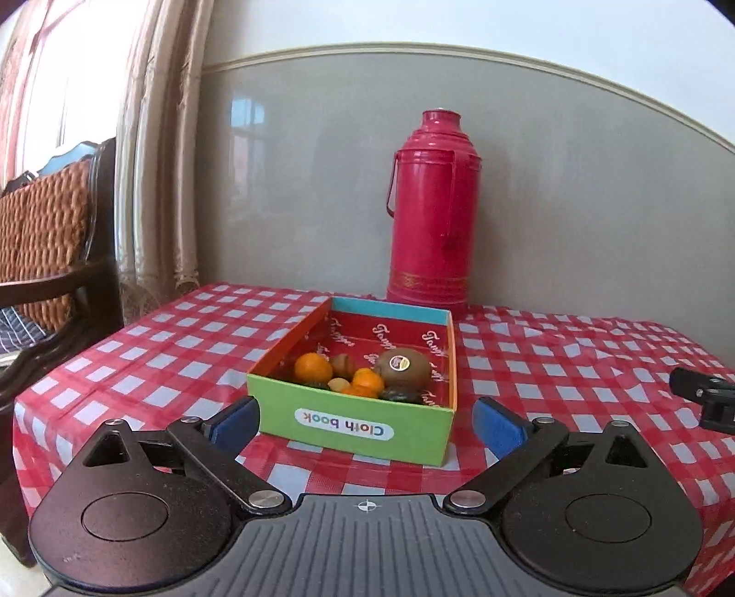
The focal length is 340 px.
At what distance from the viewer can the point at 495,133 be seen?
0.586 metres

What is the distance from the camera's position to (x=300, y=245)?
0.724 m

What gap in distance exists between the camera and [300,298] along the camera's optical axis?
647mm

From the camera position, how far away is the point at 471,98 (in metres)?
0.571

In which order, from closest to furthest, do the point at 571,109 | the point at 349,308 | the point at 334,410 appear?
the point at 334,410
the point at 349,308
the point at 571,109

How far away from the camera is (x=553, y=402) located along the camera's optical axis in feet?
1.126

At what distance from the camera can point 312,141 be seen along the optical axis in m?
0.650

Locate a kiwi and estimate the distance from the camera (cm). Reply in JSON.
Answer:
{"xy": [403, 366], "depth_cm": 33.5}

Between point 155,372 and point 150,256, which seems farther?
point 150,256

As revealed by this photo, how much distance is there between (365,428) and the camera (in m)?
0.250

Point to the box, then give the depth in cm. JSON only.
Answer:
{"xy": [354, 425], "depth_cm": 25.1}

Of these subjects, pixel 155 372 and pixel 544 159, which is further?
pixel 544 159

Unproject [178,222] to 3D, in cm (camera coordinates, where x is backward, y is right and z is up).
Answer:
(-66.9, -42.3, 21.3)

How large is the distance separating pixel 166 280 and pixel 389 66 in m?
0.678

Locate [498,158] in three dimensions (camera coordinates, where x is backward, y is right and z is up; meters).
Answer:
(-0.602, 0.264, 0.319)

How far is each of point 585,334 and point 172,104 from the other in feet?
3.237

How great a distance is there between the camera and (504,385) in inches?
14.94

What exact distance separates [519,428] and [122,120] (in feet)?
2.981

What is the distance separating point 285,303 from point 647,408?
603 millimetres
